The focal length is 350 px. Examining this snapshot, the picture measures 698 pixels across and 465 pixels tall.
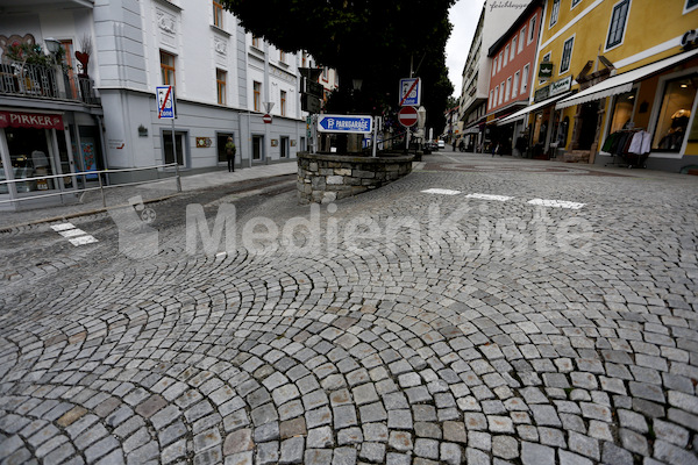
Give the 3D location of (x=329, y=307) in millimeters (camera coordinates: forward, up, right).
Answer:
(3322, -713, -182)

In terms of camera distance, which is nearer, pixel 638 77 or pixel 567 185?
pixel 567 185

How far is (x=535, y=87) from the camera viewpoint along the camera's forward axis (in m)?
24.4

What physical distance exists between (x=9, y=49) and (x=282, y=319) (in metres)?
15.0

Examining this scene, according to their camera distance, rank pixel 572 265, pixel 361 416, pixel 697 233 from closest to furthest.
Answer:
1. pixel 361 416
2. pixel 572 265
3. pixel 697 233

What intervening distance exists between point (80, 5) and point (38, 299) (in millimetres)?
13169

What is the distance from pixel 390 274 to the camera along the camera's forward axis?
3.94 meters

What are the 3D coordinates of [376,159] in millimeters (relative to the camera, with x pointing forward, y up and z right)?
(8320, 1731, 651)

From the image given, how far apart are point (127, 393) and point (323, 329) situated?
56.9 inches

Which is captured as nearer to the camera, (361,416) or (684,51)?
(361,416)

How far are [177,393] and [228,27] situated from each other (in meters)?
20.5

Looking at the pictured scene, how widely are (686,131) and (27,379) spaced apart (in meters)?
16.1

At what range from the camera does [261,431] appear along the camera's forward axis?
2.00m

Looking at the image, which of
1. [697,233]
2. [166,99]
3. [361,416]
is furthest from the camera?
[166,99]

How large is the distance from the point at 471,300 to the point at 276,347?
177cm

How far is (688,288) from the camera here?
3.06 m

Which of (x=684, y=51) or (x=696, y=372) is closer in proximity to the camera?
(x=696, y=372)

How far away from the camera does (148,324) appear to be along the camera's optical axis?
3311 millimetres

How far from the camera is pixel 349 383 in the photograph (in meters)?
2.31

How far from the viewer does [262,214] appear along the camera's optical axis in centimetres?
819

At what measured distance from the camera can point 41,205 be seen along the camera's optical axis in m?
10.1

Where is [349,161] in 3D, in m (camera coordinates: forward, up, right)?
(8.18, 1.67, 0.01)

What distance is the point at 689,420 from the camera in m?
1.81
